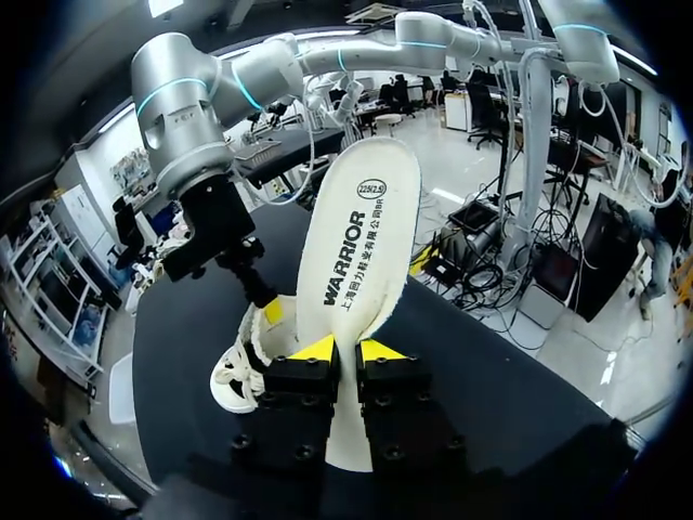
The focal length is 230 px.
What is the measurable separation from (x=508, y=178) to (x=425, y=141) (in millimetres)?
2676

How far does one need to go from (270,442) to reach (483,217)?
126.8cm

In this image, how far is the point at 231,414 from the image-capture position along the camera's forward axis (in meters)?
0.26

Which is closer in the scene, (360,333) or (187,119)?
(360,333)

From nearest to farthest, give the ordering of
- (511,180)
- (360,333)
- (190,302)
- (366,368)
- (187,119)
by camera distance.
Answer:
1. (366,368)
2. (360,333)
3. (187,119)
4. (190,302)
5. (511,180)

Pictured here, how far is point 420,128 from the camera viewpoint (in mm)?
3669

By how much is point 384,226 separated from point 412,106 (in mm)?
5476

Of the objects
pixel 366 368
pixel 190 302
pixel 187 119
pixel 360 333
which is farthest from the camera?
pixel 190 302

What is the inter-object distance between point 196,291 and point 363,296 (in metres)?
0.57

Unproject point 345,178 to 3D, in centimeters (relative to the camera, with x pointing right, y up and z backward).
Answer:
(-0.2, 5.0, -14.4)

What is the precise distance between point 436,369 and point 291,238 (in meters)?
0.44

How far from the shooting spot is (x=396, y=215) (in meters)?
0.12

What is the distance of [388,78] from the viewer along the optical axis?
12.675 ft

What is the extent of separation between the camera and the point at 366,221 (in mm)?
130

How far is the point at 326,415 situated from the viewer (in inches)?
2.46

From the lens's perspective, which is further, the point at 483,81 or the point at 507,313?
the point at 483,81

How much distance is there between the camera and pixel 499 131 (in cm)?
252.7

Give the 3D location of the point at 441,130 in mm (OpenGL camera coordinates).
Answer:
(1657, 2227, -3428)

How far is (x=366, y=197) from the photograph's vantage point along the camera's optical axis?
13.5cm

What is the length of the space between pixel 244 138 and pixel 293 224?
13.352 ft

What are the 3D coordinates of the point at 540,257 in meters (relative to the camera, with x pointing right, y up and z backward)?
(0.986, -0.013, -0.868)

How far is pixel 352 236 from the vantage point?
0.13 metres
